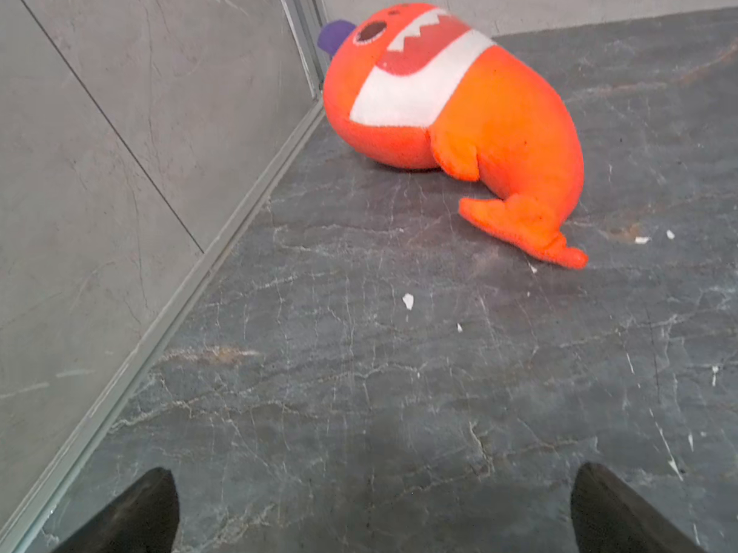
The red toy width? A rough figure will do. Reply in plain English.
roughly 7 cm
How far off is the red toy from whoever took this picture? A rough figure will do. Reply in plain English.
24 cm.
